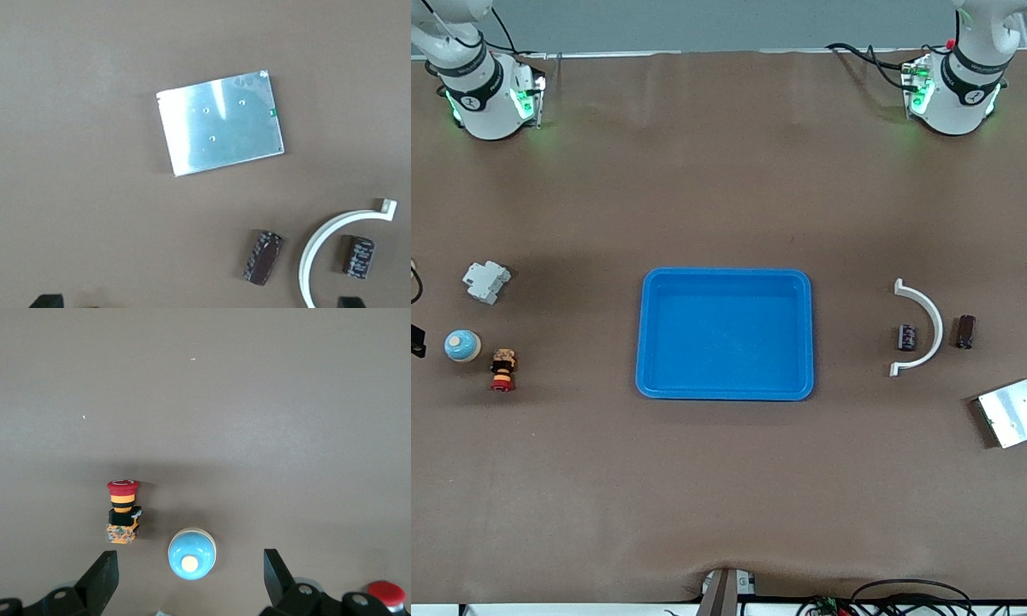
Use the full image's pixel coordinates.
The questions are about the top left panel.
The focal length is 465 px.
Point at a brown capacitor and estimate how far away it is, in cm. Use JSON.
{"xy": [262, 256], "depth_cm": 55.6}
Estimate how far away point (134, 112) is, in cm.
56.6
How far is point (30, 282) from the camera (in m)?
0.57
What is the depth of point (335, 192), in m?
0.58
